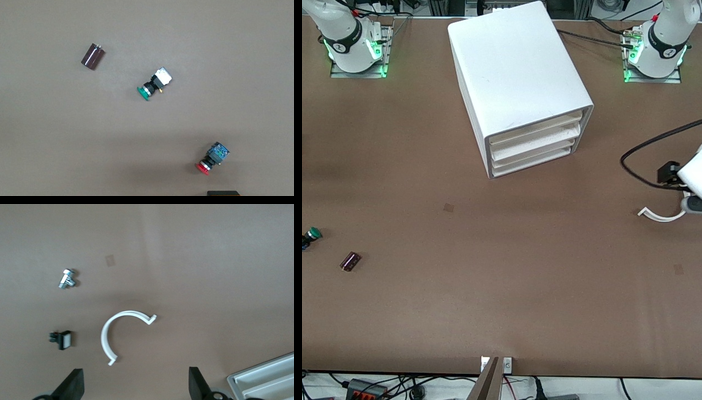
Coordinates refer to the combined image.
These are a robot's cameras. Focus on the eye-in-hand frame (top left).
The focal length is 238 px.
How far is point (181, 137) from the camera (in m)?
0.571
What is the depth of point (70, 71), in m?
0.549
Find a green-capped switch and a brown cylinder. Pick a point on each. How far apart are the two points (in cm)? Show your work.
Green-capped switch: pixel (155, 84), depth ≈ 52.9 cm
Brown cylinder: pixel (93, 55), depth ≈ 52.3 cm
Gap across the image ≈ 14.9 cm
Depth gap = 52.9 - 52.3 = 0.6 cm
Total distance = √(gap across the image² + depth gap²) = √(14.9² + 0.6²) = 14.9 cm
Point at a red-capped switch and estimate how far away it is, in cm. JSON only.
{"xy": [212, 159], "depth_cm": 55.2}
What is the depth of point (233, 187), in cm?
59.0
